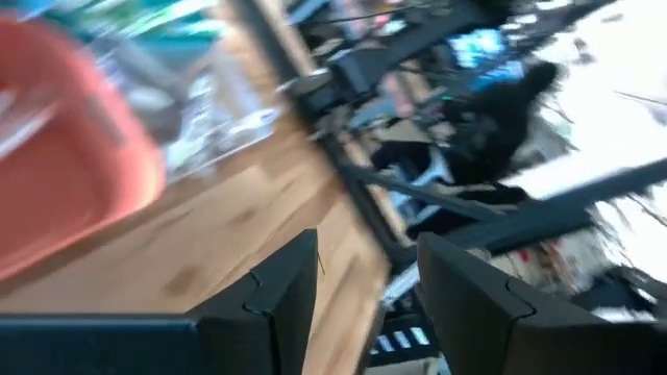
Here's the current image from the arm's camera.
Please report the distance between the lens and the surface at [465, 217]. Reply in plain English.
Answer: The surface at [465, 217] sits 657 mm from the camera.
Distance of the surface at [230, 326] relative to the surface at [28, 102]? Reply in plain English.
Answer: Going straight from the surface at [28, 102] to the surface at [230, 326] covers 301 mm.
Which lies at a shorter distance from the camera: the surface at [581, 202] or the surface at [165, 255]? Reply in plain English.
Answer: In the comparison between the surface at [581, 202] and the surface at [165, 255], the closer to the camera is the surface at [165, 255].
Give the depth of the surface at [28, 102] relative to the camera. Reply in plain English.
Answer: Seen from the camera, the surface at [28, 102] lies at a depth of 242 mm.
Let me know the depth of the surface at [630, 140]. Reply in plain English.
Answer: The z-distance from the camera to the surface at [630, 140] is 3858 mm.
